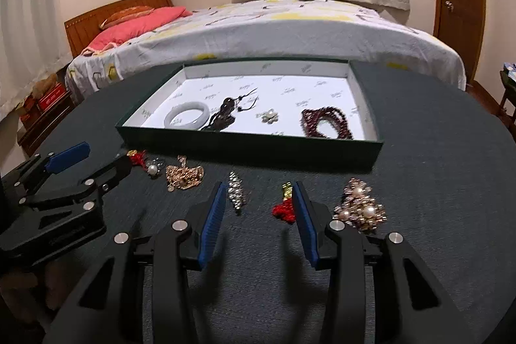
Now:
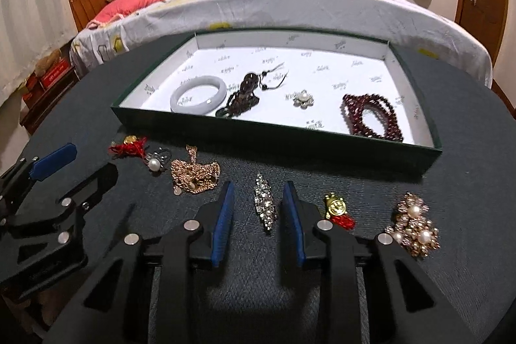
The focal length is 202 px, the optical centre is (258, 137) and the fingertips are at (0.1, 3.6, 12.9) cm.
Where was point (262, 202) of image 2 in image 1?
[234, 190]
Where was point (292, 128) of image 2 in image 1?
[261, 134]
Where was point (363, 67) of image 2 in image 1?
[326, 85]
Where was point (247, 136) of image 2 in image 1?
[225, 144]
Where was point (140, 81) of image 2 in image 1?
[138, 106]
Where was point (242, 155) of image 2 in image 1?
[220, 160]
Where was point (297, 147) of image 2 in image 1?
[260, 150]
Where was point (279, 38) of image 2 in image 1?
[255, 67]
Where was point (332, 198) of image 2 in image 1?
[287, 186]
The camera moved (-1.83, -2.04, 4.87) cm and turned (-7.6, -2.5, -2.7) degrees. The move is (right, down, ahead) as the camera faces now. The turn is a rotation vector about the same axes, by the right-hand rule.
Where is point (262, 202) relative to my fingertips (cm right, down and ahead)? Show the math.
In image 1: (234, 190)
Lens distortion: small
Without the rotation = (234, 190) rotated by (7.6, 2.5, 2.7) degrees = (242, 161)
Shift in y = 161 - 202 = -41 px
Pixels from centre = 161 - 137 = 24 px
Depth = (focal length · move down - pixels from centre · move ahead) / shift = (202 · (-2.04) - 24 · 4.87) / (-41) = (-412.08 - 116.88) / (-41) = -528.96 / (-41) = 12.9 cm
Right of the camera ≈ 0.3 cm
Down from the camera ≈ 4.3 cm
Offset = (right, down, depth) - fingertips = (0.3, 4.3, 12.9) - (0.1, 3.6, 12.9) = (0.2, 0.7, 0.0) cm
Between the fingers? yes
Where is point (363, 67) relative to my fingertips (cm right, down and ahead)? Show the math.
In image 1: (326, 85)
Lens distortion: too large to triangulate
Depth ≈ 24.2 cm
Right of the camera ≈ 14.7 cm
Down from the camera ≈ -9.8 cm
Offset = (right, down, depth) - fingertips = (14.7, -9.8, 24.2) - (0.1, 3.6, 12.9) = (14.6, -13.4, 11.3) cm
Between the fingers? no
